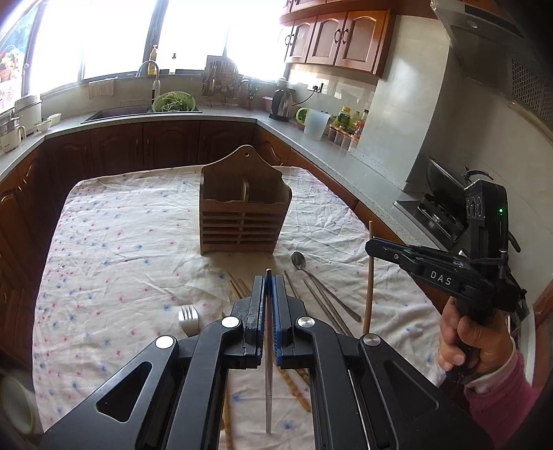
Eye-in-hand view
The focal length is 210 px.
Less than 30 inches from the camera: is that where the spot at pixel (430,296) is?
Yep.
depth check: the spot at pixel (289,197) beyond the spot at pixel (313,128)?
Nope.
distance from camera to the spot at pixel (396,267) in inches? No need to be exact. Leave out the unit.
18
